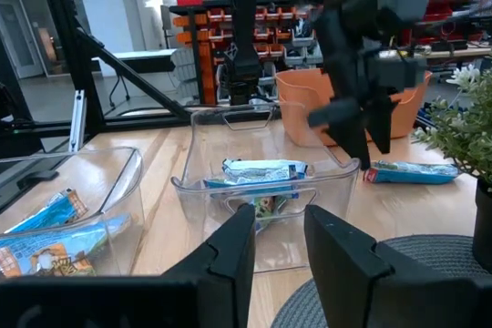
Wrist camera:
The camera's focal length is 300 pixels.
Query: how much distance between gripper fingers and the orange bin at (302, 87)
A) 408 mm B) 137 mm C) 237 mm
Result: A)
